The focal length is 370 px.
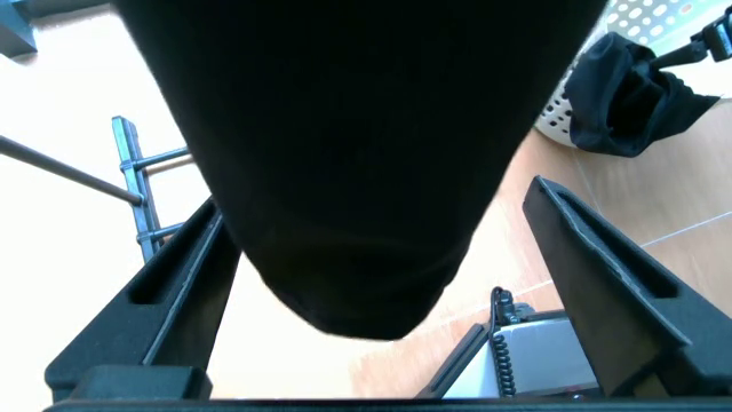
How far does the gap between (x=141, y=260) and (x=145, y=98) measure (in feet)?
1.323

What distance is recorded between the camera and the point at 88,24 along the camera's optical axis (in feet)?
3.132

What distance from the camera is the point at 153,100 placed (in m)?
0.929

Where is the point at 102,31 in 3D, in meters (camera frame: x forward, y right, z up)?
(0.957, -0.667, 0.449)

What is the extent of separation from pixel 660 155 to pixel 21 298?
1620 millimetres

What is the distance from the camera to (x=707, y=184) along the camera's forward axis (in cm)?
97.0

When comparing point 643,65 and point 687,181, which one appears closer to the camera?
point 643,65

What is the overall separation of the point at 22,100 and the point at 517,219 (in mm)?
1261

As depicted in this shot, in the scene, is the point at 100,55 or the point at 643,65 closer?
the point at 643,65

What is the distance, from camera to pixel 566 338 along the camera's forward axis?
0.585 m

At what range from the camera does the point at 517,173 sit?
3.190ft

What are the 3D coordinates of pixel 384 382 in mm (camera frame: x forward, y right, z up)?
(863, 57, -415)

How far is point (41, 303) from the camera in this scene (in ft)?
2.722

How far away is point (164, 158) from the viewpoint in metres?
0.890

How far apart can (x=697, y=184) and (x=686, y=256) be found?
208mm

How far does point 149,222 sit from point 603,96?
3.237 ft

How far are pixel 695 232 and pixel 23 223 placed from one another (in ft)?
5.408

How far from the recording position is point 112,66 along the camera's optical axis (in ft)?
3.093

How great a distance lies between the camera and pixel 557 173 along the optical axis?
0.970 metres

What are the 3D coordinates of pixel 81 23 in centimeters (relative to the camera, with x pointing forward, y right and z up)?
(95.3, -71.7, 46.8)
